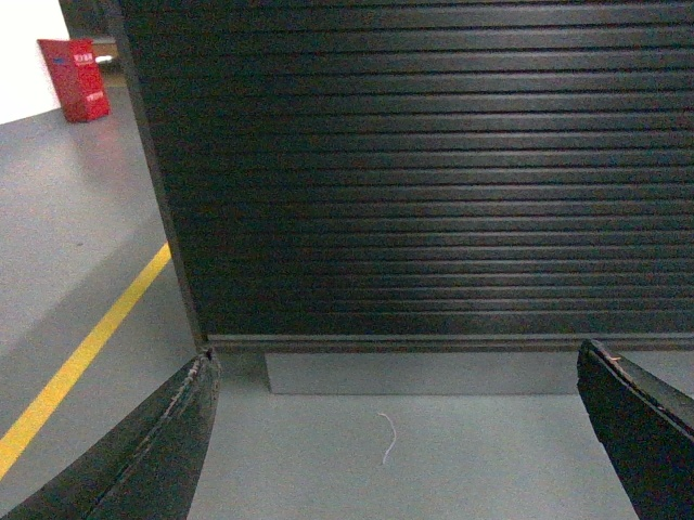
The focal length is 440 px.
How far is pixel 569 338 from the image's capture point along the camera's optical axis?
672 mm

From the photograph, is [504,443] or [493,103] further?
[504,443]

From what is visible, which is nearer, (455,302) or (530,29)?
(530,29)

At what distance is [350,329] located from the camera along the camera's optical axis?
71.7cm

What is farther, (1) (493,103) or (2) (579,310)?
(2) (579,310)

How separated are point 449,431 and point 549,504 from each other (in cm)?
18.0

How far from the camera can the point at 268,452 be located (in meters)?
0.73

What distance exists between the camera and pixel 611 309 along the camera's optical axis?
67.9cm

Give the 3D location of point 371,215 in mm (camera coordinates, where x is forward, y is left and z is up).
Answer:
(601, -18, 75)

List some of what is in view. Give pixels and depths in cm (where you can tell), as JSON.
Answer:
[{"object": "checkout", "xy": [434, 163], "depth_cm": 56.1}, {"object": "red box", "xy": [76, 79]}]

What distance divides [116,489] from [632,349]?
0.77 meters

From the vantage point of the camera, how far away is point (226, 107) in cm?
53.8

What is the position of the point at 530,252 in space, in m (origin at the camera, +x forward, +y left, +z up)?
(0.621, -0.246, 0.023)

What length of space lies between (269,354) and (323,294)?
193 millimetres

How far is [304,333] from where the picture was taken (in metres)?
0.73

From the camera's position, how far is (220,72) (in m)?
0.52

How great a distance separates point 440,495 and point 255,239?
18.83 inches

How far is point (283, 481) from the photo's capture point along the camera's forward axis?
0.69 metres
